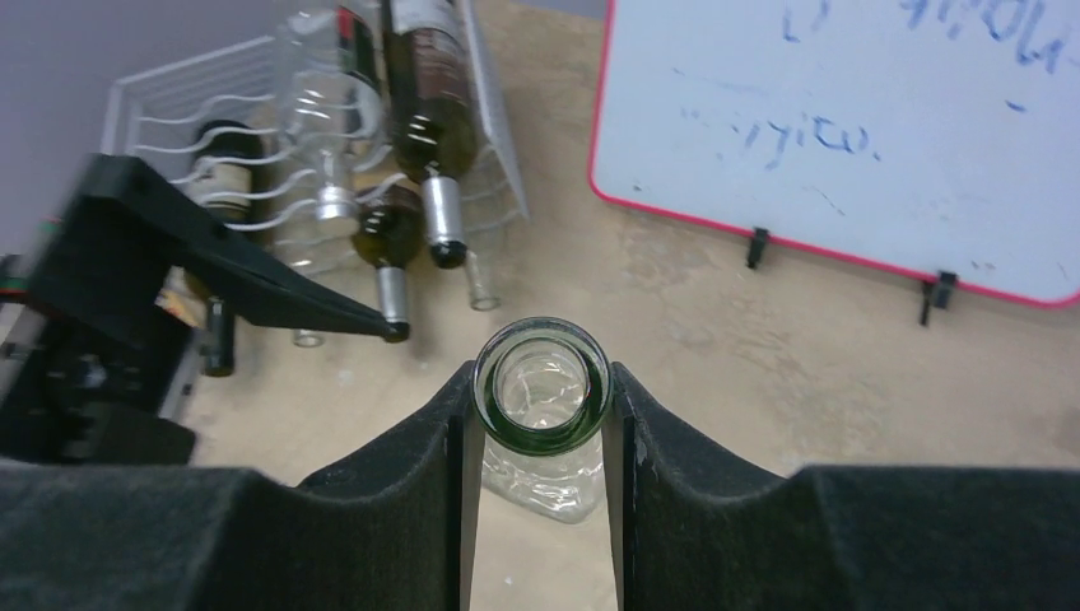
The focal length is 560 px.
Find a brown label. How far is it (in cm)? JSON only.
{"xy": [440, 70], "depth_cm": 45.1}
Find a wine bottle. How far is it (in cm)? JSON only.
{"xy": [387, 241], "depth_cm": 53.6}
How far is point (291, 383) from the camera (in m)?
0.565
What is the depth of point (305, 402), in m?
0.553
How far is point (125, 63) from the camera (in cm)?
62.0
